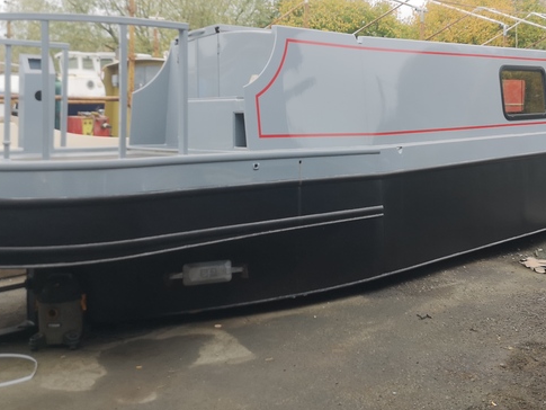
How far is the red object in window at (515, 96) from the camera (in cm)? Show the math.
Edges: (514, 78), (514, 114)
Physical span ≈ 36.4 cm
Span in the image = 114 - 78 = 36 px
Focal length ≈ 710 px
Distance = focal length · physical span / span in the image = 710 · 36.4 / 36 = 717.9 cm
